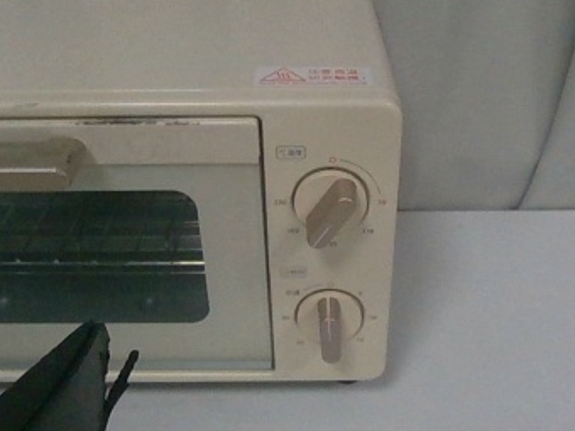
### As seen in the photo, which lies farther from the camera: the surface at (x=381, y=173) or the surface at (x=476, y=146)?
The surface at (x=476, y=146)

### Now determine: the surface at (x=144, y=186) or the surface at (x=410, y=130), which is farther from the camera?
The surface at (x=410, y=130)

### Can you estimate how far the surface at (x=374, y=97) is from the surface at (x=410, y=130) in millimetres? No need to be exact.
243 millimeters

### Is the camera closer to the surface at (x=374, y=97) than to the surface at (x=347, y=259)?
Yes

